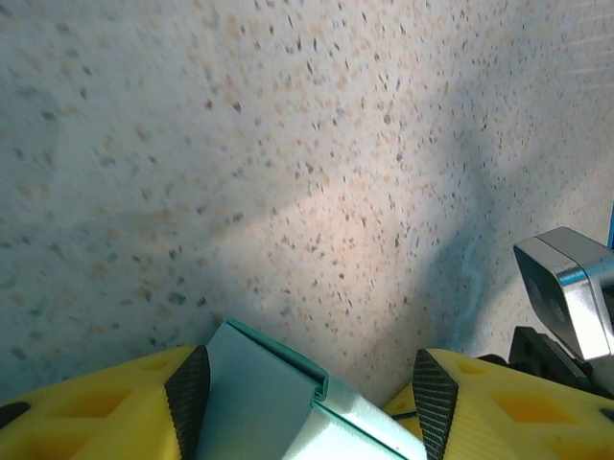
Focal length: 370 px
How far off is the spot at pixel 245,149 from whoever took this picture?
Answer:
approx. 10.8 centimeters
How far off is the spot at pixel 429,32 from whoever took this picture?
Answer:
approx. 15.3 centimeters
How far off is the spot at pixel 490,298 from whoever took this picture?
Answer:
approx. 24.3 centimeters
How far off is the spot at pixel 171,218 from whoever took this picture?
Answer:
approx. 9.7 centimeters
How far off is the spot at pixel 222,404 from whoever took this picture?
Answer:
approx. 9.6 centimeters
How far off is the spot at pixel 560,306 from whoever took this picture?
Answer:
approx. 14.2 centimeters
